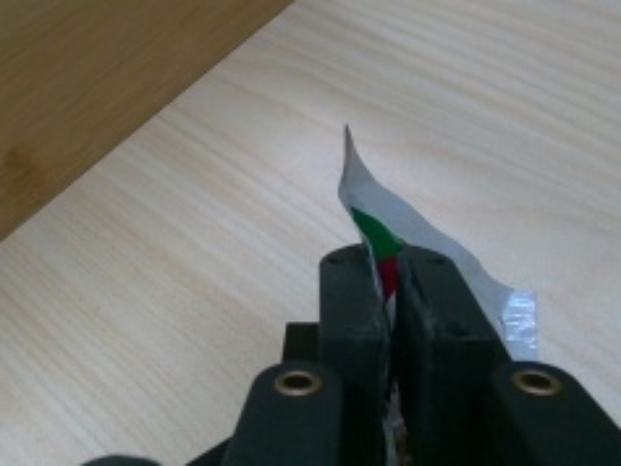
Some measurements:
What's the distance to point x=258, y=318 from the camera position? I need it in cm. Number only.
15.3
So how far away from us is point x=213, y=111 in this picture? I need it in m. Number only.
0.200
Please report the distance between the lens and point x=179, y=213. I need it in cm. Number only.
17.6
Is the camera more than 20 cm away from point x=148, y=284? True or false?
false
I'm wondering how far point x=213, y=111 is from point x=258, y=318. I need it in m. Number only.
0.082
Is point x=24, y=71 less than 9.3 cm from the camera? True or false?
false
